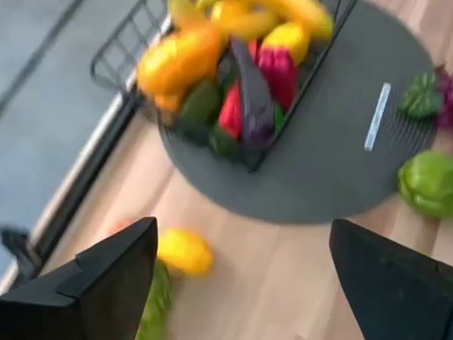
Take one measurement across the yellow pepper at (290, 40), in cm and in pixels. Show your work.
Actual span ≈ 5.2 cm
Edge pixels: (272, 31), (307, 50)
Span in pixels = √((307 - 272)² + (50 - 31)²) = 40 px
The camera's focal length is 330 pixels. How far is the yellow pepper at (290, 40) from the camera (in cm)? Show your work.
Depth = focal length · actual span / span in pixels = 330 · 5.2 / 40 = 42.9 cm
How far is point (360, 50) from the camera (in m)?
0.448
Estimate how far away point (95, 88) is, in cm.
161.2
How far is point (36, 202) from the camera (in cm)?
143.3
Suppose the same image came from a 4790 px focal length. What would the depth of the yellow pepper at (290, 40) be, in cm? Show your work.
Depth = focal length · actual span / span in pixels = 4790 · 5.2 / 40 = 622.7 cm
